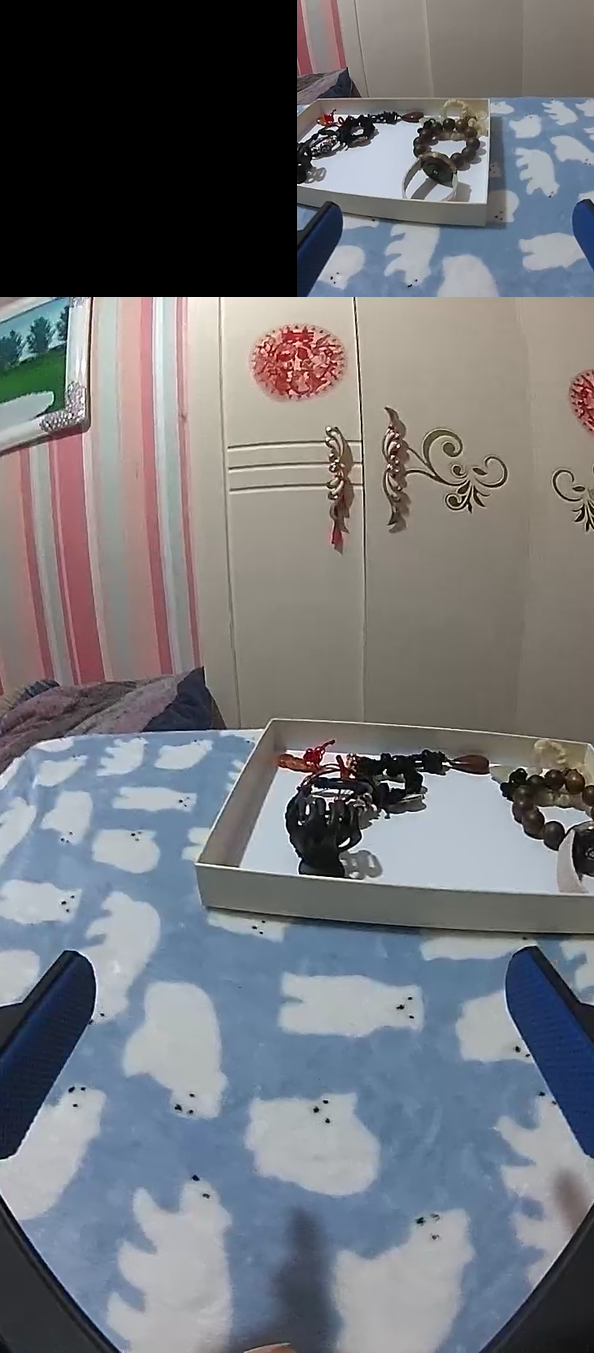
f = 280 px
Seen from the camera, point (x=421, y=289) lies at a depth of 22.1 centimetres.
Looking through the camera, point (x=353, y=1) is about 104.8 centimetres away.
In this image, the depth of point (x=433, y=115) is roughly 47.9 centimetres.
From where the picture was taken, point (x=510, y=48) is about 112.2 centimetres away.
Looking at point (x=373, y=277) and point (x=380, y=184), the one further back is point (x=380, y=184).
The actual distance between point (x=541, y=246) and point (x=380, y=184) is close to 20.2 centimetres.
